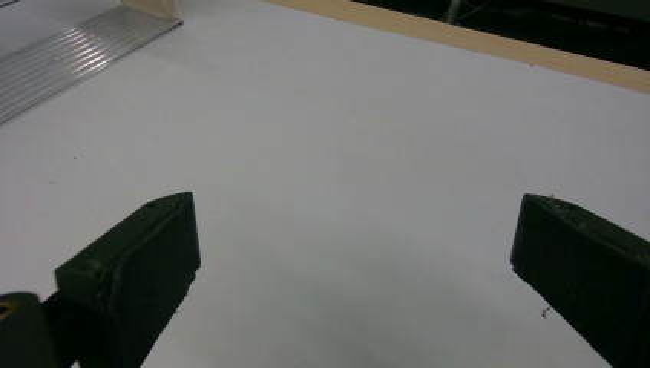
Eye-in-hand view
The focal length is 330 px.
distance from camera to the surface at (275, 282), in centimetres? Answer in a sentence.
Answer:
Measured from the camera, the surface at (275, 282) is 18.1 cm away.
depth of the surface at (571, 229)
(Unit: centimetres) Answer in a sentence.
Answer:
The estimated depth of the surface at (571, 229) from the camera is 7.6 cm.
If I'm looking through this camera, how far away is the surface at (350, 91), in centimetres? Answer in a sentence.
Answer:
The depth of the surface at (350, 91) is 28.6 cm.
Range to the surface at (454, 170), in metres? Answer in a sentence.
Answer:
The range from the camera to the surface at (454, 170) is 0.230 m.
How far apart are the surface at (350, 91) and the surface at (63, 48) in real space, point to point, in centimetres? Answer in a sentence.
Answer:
In the real scene, the surface at (350, 91) and the surface at (63, 48) are separated by 28.9 cm, point to point.
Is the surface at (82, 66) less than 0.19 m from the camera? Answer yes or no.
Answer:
No.
